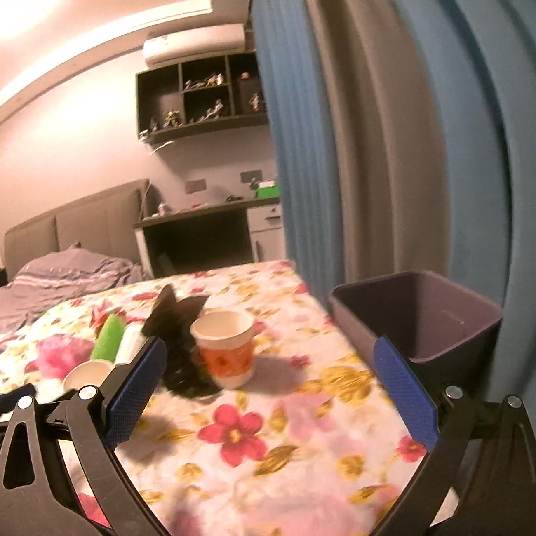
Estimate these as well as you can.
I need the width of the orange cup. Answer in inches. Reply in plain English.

Maybe 2.6 in.

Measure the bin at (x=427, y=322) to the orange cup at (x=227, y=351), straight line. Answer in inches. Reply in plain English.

About 16.5 in, straight-line.

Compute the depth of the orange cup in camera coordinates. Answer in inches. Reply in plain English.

Around 10.3 in.

